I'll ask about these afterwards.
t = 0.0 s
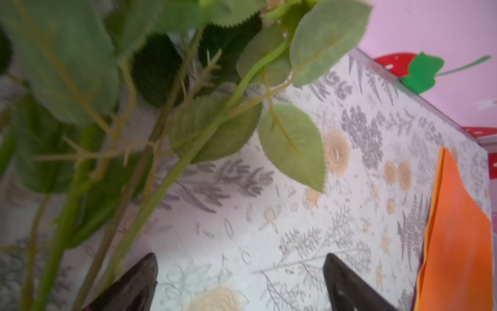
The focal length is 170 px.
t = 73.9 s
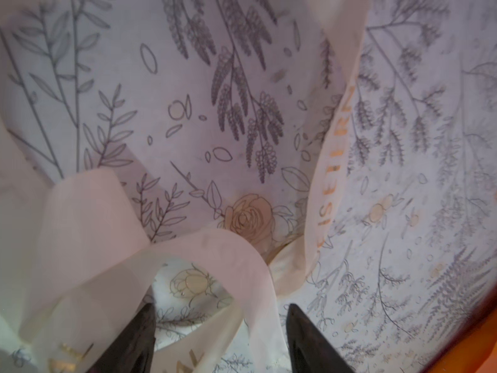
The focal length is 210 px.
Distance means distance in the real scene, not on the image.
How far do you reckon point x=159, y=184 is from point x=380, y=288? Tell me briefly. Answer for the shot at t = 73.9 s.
About 0.183 meters apart.
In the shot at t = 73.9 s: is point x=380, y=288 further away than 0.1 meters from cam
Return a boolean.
true
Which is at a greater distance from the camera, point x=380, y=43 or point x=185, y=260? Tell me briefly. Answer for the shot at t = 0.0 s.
Point x=380, y=43 is more distant.
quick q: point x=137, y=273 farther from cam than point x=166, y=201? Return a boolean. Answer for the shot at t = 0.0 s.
false
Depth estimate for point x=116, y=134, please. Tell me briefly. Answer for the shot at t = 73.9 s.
The camera is 0.067 meters from point x=116, y=134.
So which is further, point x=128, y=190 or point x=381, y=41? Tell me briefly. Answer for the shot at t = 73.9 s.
Point x=381, y=41 is further away.
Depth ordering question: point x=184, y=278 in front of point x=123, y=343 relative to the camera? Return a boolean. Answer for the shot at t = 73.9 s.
false
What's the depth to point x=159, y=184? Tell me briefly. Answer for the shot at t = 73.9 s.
0.077 meters.
